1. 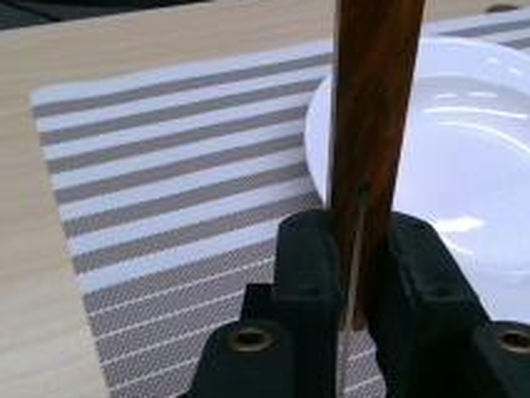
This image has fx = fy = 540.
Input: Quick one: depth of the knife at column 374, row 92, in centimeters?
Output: 7.7
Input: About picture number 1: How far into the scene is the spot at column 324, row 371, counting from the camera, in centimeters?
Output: 7.6
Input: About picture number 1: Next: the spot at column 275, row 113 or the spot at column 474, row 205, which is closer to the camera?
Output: spot at column 474, row 205
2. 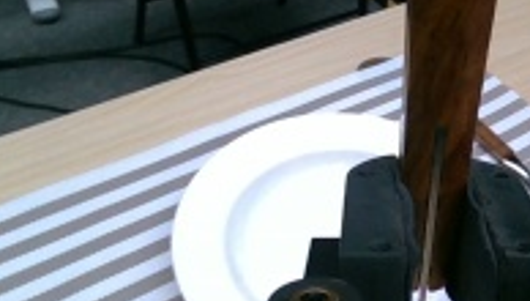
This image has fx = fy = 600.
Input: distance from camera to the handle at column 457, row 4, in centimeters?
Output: 7.1
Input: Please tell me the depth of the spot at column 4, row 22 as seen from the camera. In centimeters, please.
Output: 175.7
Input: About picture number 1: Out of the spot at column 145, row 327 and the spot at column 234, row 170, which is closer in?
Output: spot at column 145, row 327
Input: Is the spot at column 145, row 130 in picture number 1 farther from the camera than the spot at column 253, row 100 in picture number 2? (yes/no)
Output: No.
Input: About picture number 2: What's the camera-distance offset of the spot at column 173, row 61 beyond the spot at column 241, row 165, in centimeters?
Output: 120.9
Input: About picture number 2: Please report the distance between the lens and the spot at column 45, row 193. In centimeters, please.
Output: 44.1
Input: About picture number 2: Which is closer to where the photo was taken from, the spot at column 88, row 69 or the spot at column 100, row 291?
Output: spot at column 100, row 291
